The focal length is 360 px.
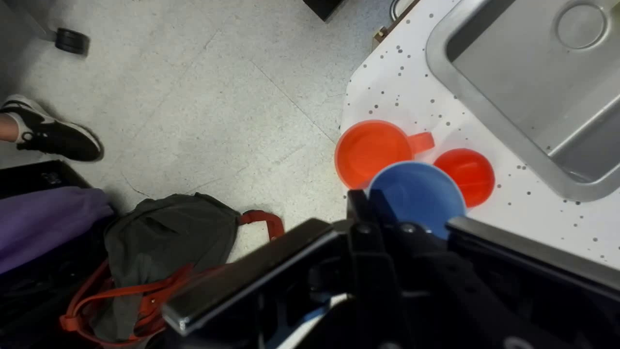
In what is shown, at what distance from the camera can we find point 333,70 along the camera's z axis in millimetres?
818

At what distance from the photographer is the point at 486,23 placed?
0.326m

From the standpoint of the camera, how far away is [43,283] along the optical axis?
2.404 ft

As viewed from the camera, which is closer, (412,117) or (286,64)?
(412,117)

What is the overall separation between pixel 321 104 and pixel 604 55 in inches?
22.66

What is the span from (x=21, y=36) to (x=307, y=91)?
780mm

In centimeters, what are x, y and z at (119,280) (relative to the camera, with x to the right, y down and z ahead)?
(-34.2, 19.1, 64.2)

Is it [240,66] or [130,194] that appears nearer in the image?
[240,66]

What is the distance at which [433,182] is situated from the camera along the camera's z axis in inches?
7.49

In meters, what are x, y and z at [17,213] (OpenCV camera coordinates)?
(-0.594, 0.078, 0.726)

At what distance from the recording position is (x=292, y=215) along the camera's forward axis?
2.963 ft

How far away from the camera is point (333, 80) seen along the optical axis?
0.822 meters

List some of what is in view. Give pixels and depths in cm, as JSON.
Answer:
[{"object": "redder small cup", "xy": [467, 177], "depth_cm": 26.5}, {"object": "orange cup", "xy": [368, 150], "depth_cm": 27.5}, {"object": "white speckled countertop", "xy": [537, 208], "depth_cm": 29.0}, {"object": "light blue cup", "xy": [421, 189], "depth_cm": 19.6}]

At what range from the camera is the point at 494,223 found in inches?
11.81

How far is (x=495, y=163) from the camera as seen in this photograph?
0.291 meters

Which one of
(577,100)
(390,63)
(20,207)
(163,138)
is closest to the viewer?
(390,63)

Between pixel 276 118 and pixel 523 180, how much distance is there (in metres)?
0.642

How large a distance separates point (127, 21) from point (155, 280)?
0.639m
